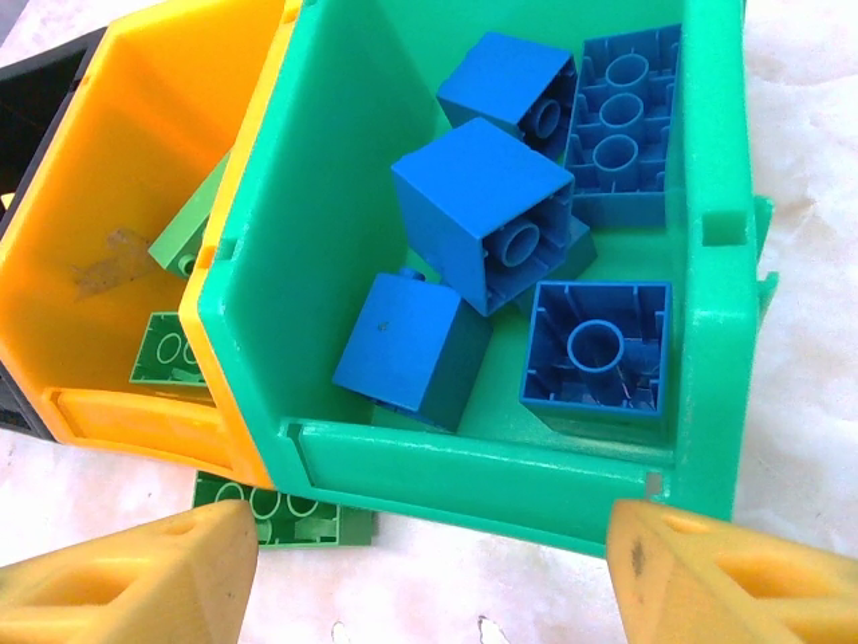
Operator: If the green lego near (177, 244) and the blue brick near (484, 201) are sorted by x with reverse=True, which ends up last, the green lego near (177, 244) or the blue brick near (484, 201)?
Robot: the green lego
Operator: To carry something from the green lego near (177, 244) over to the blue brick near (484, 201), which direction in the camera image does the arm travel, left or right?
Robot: right
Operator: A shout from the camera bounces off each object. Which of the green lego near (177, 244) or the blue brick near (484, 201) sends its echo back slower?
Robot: the green lego
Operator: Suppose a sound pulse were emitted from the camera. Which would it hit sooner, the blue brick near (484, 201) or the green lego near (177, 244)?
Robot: the blue brick
